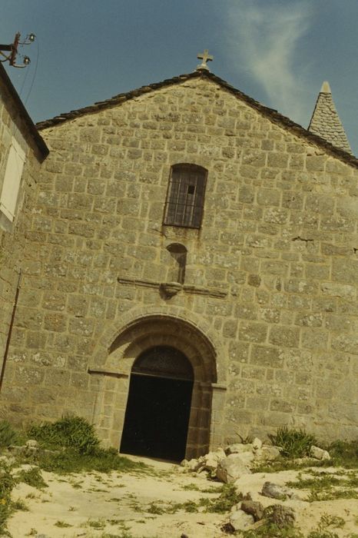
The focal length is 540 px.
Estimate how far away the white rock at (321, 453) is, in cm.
932.0
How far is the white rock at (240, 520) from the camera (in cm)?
557.4
